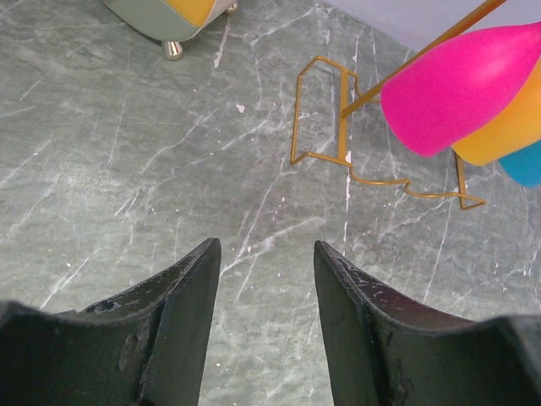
<question>When you look at this picture and think about how far things are from the camera, which would you say is nearer, the spot at (107,14) or the spot at (82,247)?</question>
<answer>the spot at (82,247)</answer>
<question>I need to know: is the spot at (15,249) over 51 cm from the camera? (yes/no)</question>
<answer>no</answer>
<question>How far apart, point to point, are the spot at (15,249) and the spot at (284,35)?</question>
<answer>45.3 cm</answer>
